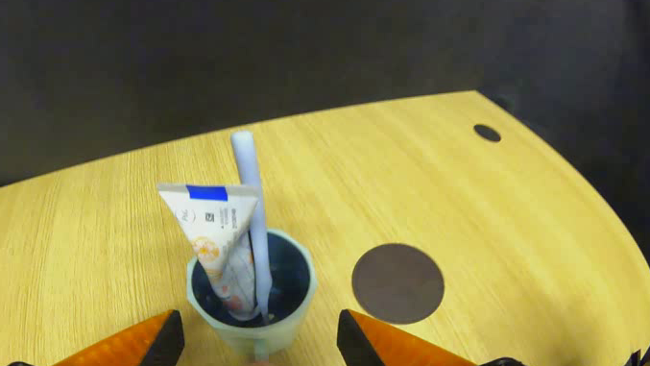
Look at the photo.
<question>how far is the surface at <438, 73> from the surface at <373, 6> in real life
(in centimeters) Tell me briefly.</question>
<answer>About 23.6cm apart.</answer>
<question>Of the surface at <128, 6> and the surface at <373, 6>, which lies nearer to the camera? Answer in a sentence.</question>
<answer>Pretty sure it's the surface at <128, 6>.</answer>
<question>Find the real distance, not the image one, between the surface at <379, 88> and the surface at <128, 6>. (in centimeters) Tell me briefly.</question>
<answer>Just about 41.7cm.</answer>
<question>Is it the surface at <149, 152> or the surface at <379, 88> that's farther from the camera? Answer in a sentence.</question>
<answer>The surface at <379, 88> is more distant.</answer>
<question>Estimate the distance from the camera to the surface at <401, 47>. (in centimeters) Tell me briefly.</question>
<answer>Depth: 45.0cm.</answer>
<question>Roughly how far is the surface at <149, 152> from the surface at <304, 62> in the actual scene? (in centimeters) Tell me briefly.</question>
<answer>About 28.4cm apart.</answer>
